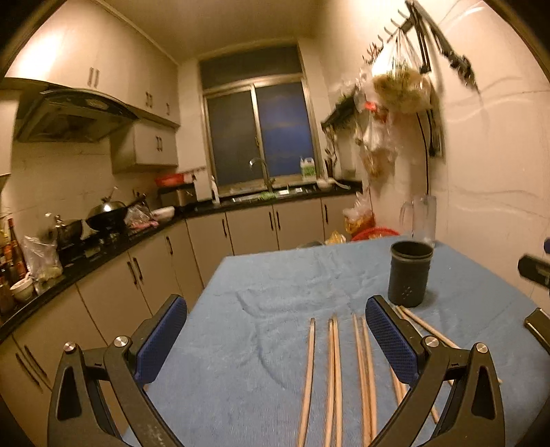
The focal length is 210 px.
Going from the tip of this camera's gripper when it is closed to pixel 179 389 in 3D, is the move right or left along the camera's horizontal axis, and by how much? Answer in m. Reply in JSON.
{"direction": "left", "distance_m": 0.125}

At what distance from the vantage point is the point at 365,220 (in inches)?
52.27

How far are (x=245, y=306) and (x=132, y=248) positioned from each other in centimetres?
88.3

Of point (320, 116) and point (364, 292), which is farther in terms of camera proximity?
point (320, 116)

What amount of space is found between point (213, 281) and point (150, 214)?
1.152 meters

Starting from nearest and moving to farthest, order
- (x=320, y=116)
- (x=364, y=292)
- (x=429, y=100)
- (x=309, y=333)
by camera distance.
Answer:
(x=309, y=333), (x=364, y=292), (x=429, y=100), (x=320, y=116)

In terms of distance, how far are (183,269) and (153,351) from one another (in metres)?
1.561

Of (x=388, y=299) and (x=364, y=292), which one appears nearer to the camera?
(x=388, y=299)

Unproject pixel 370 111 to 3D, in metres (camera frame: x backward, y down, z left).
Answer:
(-0.845, -0.621, -0.479)

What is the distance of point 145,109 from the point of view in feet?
4.032

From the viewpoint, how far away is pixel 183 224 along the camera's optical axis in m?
1.549

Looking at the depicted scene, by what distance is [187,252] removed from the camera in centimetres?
159.0

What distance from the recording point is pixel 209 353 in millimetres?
273

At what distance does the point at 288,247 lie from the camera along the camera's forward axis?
1.661 metres

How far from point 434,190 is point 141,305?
4.879 ft

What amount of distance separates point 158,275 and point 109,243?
37.3cm

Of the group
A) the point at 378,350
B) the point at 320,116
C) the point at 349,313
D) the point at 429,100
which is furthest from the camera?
the point at 320,116

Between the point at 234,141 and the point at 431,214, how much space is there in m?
1.999

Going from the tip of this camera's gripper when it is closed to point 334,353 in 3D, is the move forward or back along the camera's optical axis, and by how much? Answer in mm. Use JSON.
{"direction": "forward", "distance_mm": 118}

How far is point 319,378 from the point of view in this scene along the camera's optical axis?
0.212 metres

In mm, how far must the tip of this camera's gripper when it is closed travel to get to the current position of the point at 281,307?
265

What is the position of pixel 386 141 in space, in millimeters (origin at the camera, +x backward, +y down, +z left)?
(-722, -389, -461)

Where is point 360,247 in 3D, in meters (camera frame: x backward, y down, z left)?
(-0.601, 0.034, -0.258)

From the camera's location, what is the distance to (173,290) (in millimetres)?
1288

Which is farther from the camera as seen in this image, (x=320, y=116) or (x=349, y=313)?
(x=320, y=116)

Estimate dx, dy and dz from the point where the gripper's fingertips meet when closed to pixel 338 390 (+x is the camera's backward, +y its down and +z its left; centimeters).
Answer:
(-5.6, 14.3, -7.4)

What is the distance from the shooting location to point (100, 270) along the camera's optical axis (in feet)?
2.236
